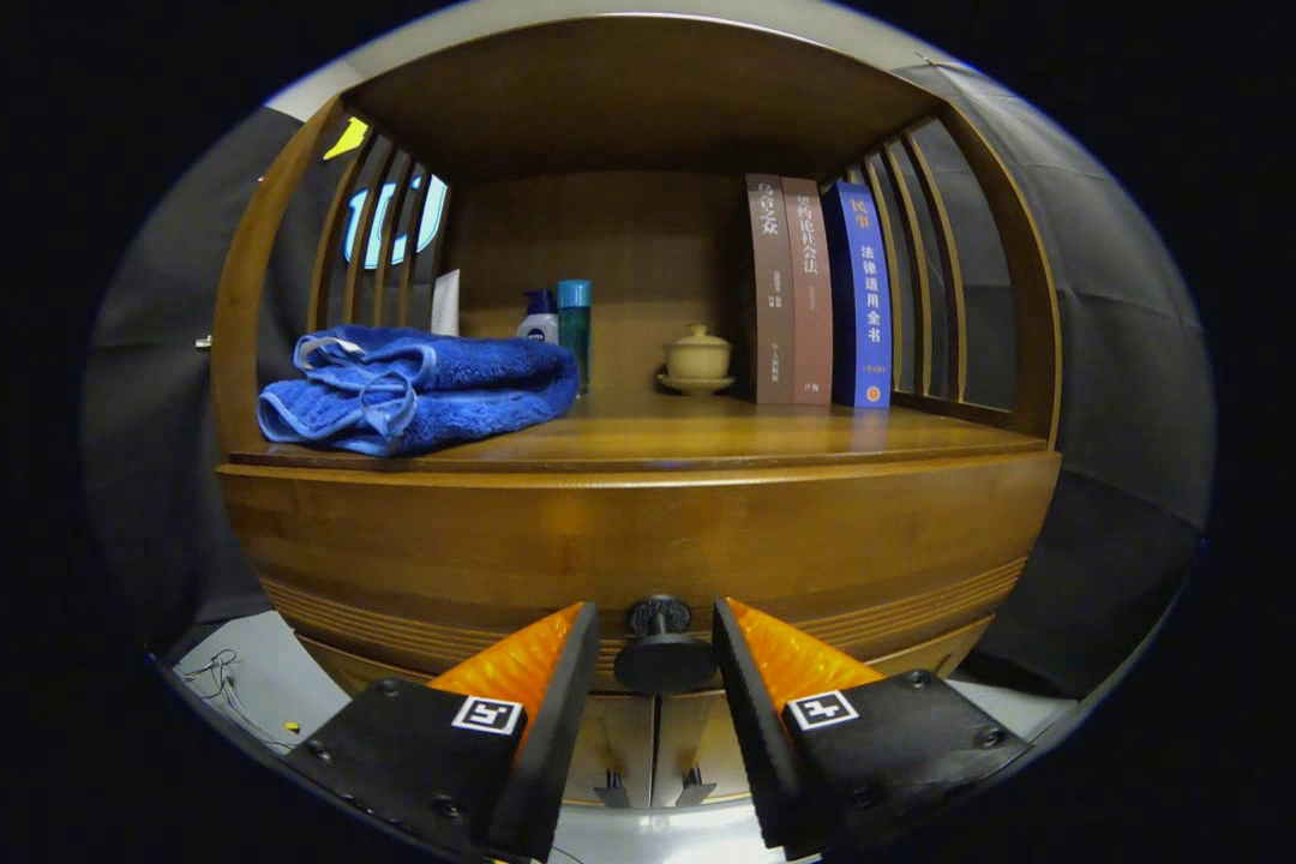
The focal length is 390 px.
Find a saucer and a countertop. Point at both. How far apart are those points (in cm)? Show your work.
Saucer: pixel (696, 387), depth ≈ 40.5 cm
Countertop: pixel (717, 438), depth ≈ 20.0 cm
Offset across the image ≈ 6.9 cm
Depth offset = 40.5 − 20.0 = 20.5 cm
Distance = √(offset across the image² + depth offset²) = √(6.9² + 20.5²) = 21.6 cm
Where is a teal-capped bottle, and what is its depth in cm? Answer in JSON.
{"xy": [574, 330], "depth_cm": 39.9}
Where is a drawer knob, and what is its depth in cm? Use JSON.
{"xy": [661, 654], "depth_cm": 12.2}
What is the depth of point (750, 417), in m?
0.271
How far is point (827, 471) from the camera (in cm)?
15.9
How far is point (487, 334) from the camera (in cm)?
46.7
